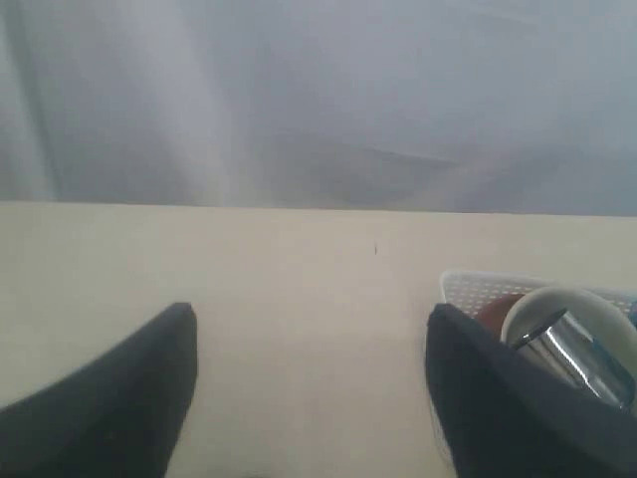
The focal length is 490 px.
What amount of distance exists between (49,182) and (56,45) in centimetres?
24.5

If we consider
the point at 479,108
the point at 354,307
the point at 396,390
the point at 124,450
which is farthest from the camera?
the point at 479,108

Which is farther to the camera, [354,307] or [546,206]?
[546,206]

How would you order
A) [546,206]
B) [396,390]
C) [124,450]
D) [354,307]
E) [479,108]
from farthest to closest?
[546,206] > [479,108] > [354,307] > [396,390] > [124,450]

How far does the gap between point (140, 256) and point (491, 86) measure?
1.965ft

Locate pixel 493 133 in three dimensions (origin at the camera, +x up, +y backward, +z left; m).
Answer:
(0.146, -0.866, -0.310)

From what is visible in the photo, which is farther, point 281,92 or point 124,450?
point 281,92

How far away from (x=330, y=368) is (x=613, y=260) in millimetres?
413

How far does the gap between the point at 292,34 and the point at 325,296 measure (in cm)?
38.6

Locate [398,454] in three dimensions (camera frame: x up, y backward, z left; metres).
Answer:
(-0.208, -0.434, -0.072)

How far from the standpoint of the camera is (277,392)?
1.528ft

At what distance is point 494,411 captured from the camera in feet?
0.274

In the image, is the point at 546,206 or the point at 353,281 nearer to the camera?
the point at 353,281

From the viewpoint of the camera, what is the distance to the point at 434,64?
768mm

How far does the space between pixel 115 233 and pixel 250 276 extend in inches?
7.00

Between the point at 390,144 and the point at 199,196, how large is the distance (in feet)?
1.151

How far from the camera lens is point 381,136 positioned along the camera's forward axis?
0.843 meters

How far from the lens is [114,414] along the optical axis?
7.3 centimetres

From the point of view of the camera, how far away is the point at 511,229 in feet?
2.195

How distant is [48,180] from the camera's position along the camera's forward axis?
824mm

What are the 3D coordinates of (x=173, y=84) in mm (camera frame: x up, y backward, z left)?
(199, -737, 214)

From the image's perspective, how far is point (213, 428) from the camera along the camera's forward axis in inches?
16.97

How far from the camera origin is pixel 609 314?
0.423 metres
